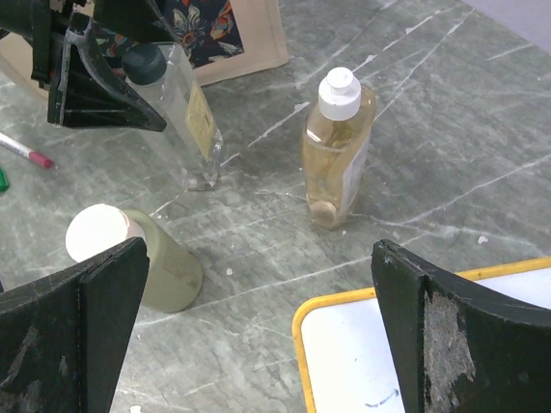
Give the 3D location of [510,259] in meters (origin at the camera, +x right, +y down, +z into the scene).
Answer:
(0.237, 0.053, 0.380)

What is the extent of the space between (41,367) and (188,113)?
30.9 centimetres

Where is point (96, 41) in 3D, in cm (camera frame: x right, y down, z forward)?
(-11.2, -10.2, 23.2)

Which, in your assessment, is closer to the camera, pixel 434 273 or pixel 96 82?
pixel 434 273

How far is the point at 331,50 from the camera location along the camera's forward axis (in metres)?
0.522

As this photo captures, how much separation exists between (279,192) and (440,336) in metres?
0.355

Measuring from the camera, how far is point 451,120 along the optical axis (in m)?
0.453

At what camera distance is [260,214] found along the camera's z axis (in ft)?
1.428

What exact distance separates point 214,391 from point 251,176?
9.24 inches

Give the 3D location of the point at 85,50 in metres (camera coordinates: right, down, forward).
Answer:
(-0.115, -0.094, 0.225)

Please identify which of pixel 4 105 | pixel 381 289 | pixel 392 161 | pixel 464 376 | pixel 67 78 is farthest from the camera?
pixel 4 105

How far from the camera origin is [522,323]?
2.55 inches

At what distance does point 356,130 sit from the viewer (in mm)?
288

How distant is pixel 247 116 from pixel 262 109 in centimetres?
2.2

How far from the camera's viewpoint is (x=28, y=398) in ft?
0.246

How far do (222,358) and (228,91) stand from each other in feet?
1.109

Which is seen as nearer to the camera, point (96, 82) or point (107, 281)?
point (107, 281)

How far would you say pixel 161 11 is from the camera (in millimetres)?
374

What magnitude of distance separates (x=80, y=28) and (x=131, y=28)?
12.2 centimetres

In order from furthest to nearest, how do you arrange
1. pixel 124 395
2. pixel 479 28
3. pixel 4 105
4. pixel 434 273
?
1. pixel 4 105
2. pixel 479 28
3. pixel 124 395
4. pixel 434 273

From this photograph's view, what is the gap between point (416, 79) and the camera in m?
0.484

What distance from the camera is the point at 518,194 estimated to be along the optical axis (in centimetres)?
40.6
